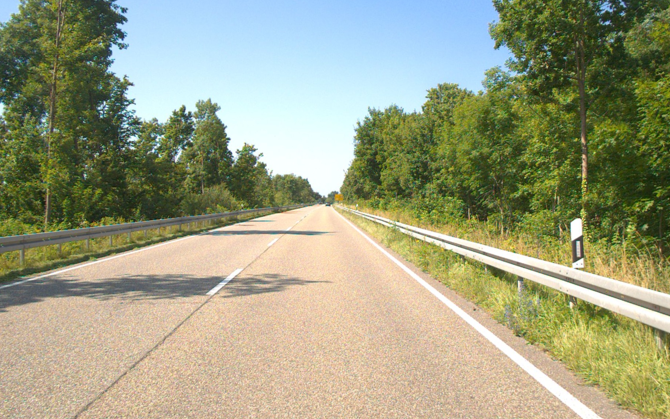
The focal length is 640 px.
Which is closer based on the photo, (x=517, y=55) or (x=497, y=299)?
(x=497, y=299)

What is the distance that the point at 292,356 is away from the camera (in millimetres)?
6327

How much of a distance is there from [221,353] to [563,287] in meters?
4.10

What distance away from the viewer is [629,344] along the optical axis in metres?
5.72

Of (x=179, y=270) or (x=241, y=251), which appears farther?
(x=241, y=251)

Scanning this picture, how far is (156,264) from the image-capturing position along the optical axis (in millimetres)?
15472

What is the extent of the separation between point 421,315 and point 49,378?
4804 mm

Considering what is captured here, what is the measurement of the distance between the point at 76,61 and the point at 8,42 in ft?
29.8

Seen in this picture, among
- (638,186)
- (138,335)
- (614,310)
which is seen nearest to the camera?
(614,310)

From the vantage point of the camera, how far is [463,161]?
30571 millimetres

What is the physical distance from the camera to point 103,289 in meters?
11.1

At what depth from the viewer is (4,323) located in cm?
801

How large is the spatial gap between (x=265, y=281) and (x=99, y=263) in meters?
5.71

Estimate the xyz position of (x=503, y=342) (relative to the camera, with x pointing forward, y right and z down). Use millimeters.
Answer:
(7099, 1875, 1400)

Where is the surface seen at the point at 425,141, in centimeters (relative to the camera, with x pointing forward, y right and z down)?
(4298, 607, -435)

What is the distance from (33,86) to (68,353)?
37.8 metres

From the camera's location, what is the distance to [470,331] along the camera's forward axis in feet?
25.3

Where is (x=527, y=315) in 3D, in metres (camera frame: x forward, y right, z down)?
(7.60, 2.29, 1.20)

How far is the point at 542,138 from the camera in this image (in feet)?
65.2

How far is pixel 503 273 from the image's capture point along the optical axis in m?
11.2

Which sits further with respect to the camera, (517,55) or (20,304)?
(517,55)

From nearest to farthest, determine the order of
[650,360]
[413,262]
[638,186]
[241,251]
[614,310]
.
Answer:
[650,360]
[614,310]
[413,262]
[638,186]
[241,251]

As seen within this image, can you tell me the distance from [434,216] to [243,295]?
16.8 metres
